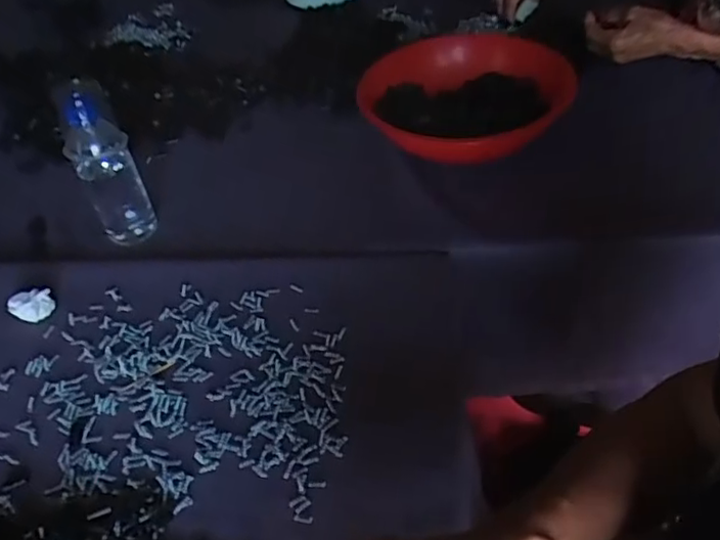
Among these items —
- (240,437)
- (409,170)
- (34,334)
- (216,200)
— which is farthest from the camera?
(216,200)

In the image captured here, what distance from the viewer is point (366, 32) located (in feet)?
3.21

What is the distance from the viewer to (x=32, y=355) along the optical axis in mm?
593

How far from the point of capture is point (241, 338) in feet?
1.93

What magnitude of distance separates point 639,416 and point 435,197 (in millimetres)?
496

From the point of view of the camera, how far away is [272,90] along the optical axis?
1.00 meters

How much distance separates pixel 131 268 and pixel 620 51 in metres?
0.64

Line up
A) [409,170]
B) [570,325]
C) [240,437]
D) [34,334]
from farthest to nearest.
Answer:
[409,170] → [570,325] → [34,334] → [240,437]

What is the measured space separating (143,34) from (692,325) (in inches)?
39.01

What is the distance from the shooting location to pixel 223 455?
0.50 m

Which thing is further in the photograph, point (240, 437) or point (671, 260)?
point (671, 260)

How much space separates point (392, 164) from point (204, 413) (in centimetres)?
44.7

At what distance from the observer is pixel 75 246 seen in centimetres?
72.2

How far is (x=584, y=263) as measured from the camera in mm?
651

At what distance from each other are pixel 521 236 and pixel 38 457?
0.63 metres

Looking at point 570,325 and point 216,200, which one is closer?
point 570,325

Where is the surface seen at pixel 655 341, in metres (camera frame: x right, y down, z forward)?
(0.354, 0.085, 0.749)

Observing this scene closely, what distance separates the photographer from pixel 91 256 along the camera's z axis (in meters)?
0.70

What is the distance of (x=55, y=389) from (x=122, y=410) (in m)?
0.07

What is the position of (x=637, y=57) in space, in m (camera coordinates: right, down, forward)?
(0.347, -0.266, 0.780)

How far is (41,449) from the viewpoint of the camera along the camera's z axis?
52.3 cm

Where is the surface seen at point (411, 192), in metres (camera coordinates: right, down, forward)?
(0.073, -0.109, 0.876)

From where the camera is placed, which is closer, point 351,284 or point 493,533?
point 493,533
